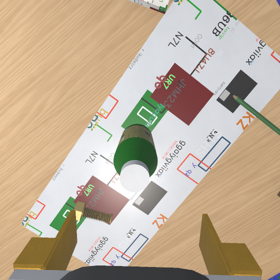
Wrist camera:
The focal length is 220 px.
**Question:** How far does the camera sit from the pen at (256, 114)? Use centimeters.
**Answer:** Roughly 36.3 centimeters from the viewpoint.

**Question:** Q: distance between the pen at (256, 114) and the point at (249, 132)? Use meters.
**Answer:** About 0.034 meters apart.

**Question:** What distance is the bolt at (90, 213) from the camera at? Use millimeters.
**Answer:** The bolt at (90, 213) sits about 392 millimeters away.

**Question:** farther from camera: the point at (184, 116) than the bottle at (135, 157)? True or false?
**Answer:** true

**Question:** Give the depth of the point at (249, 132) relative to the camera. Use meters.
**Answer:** It's about 0.379 meters away.

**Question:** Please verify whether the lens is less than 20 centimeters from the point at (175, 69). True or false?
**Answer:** false

